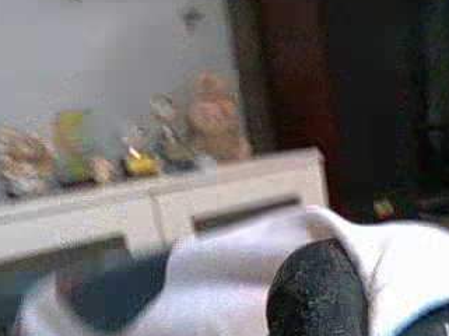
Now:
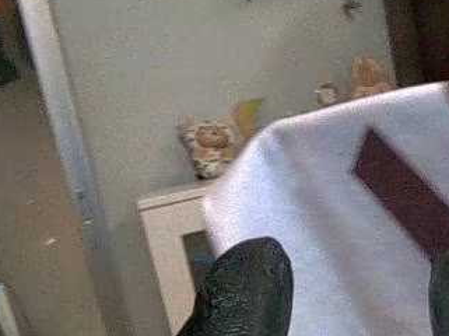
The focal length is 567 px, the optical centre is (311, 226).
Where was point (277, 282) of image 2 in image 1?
on the gripper
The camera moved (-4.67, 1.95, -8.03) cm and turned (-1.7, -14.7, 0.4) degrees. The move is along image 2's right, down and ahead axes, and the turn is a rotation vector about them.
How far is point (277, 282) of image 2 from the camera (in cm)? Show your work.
In image 1: it moves with the camera, so can't triangulate
Estimated depth ≈ 8.3 cm
